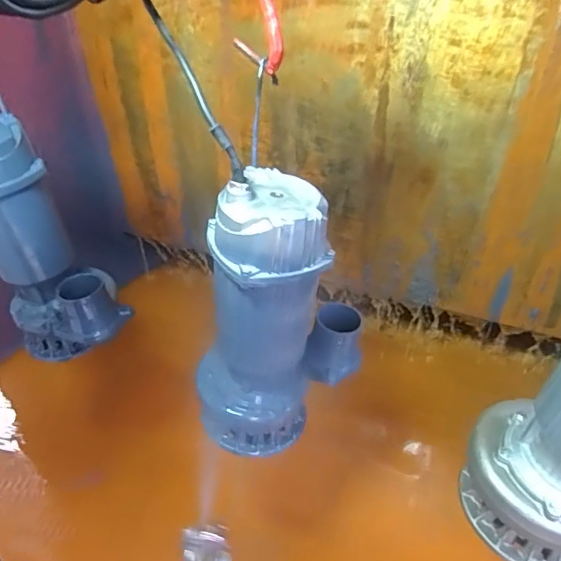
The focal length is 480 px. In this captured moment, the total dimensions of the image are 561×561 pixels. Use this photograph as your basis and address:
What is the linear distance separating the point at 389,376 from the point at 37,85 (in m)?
1.398

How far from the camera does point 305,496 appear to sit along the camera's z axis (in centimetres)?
120.7

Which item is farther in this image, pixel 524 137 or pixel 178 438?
pixel 178 438

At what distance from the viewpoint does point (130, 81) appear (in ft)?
4.768

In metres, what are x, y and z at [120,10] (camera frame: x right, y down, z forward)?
(-0.432, -0.724, 1.357)

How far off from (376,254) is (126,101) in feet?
2.875

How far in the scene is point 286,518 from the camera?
1173mm

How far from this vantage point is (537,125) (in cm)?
104.5

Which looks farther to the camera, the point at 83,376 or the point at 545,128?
the point at 83,376

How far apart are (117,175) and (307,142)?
690mm

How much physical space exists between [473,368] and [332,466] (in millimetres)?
570

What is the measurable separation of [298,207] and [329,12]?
2.746 ft

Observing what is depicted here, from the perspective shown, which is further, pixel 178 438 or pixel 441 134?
pixel 178 438

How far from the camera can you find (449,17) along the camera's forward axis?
3.414 ft

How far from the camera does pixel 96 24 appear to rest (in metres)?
1.400

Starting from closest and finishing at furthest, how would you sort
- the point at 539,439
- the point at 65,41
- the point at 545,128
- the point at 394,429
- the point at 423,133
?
the point at 539,439, the point at 545,128, the point at 423,133, the point at 394,429, the point at 65,41

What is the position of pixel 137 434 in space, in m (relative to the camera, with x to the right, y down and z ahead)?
(-0.409, 0.443, 1.346)

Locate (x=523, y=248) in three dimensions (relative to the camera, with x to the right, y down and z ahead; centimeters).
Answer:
(58.2, -7.3, 116.1)

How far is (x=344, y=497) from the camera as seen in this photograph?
119.3 cm

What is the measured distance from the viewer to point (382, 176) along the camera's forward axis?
1.246 meters

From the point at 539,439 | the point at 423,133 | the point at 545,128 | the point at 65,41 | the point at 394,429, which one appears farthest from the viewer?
the point at 65,41

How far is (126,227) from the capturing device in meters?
1.710

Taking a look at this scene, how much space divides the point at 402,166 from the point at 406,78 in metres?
0.197
